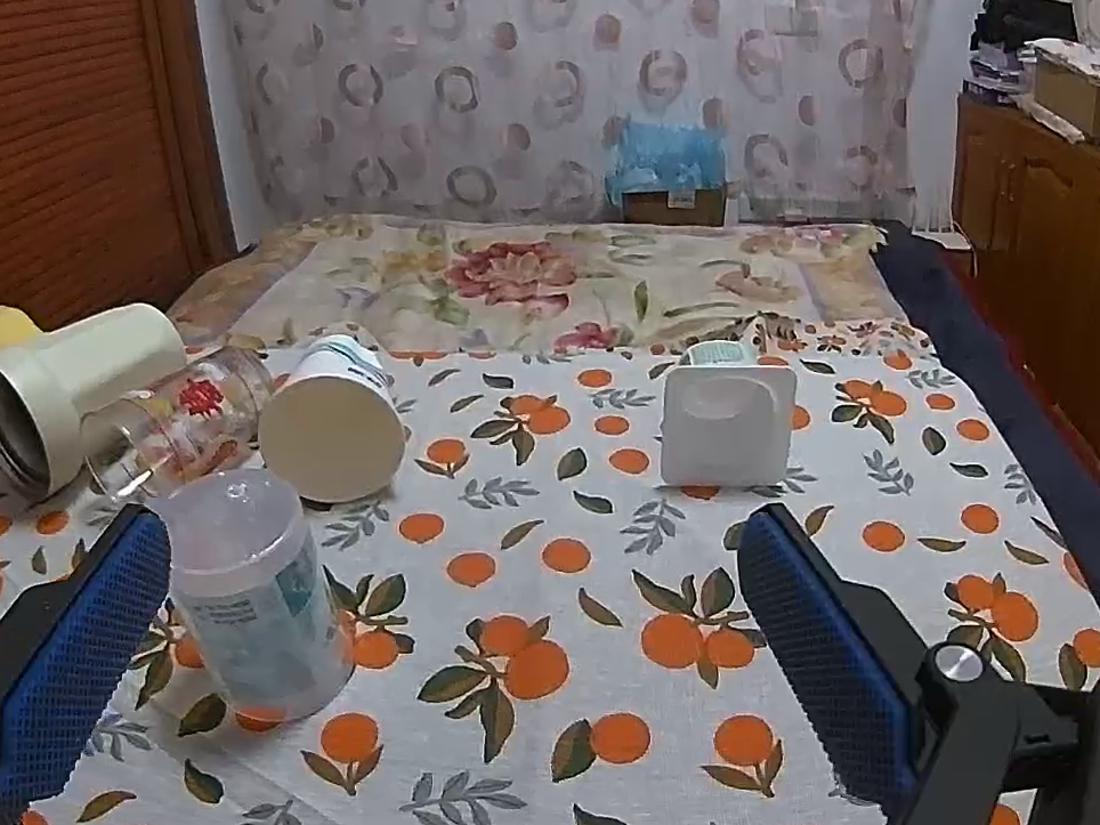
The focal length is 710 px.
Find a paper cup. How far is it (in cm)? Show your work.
Position in the image: (333, 436)
Edge pixels: (284, 386), (398, 467)
Size in pixels = √((398 - 284)² + (467 - 386)²) = 140 px
Actual size ≈ 6.8 cm
Distance from the camera = focal length · actual size / size in pixels = 710 · 6.8 / 140 = 34.5 cm
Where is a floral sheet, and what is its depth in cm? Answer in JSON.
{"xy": [390, 282], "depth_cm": 133.6}
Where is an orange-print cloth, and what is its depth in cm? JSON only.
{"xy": [568, 802], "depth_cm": 18.4}
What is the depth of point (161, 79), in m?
1.307
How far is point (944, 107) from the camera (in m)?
1.761
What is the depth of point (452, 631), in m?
0.261
